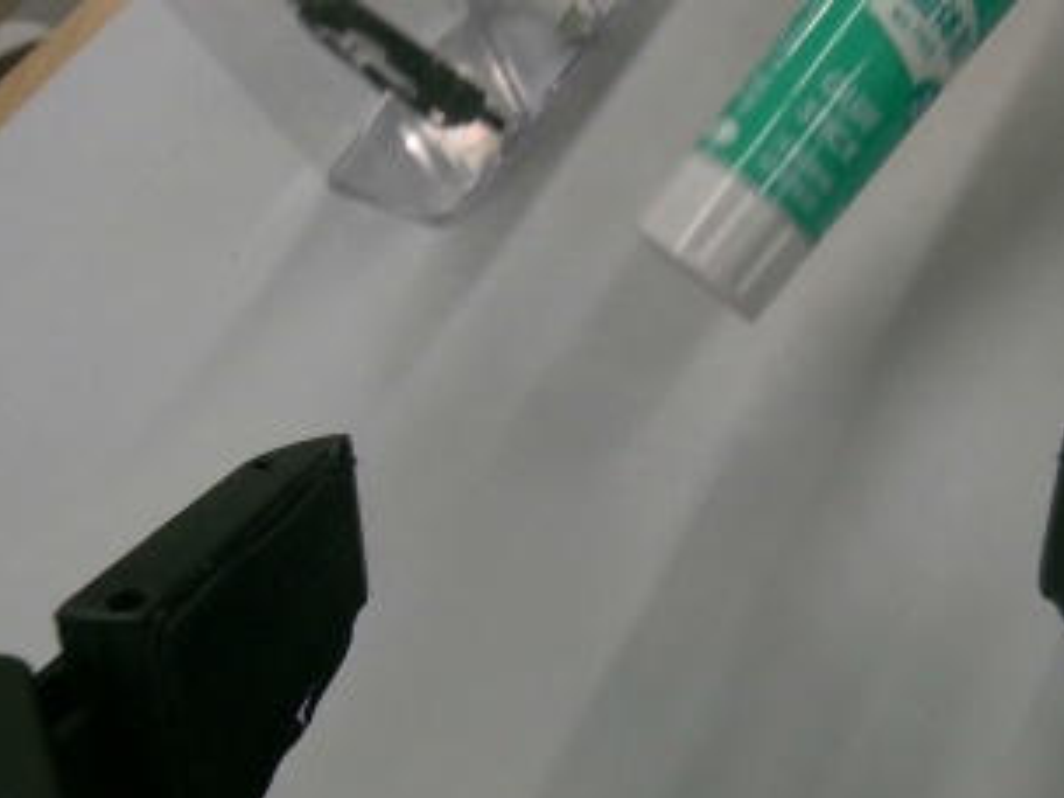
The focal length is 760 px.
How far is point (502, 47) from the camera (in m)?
0.247
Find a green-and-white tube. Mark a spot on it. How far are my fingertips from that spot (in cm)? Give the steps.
Where the fingertips would meet: pixel (688, 470), depth: about 11.4 cm
Green-and-white tube: pixel (866, 57), depth: about 10.8 cm
Forward = object depth - fingertip depth = 10.8 - 11.4 = -0.6 cm
Right of the fingertips: about 2.5 cm
Down from the fingertips: about -5.9 cm
Straight-line distance = sqrt(forward^2 + right^2 + down^2) = sqrt((-0.6)^2 + 2.5^2 + (-5.9)^2) = 6.4 cm
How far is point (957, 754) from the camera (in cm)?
12.7
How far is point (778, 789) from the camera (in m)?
0.132
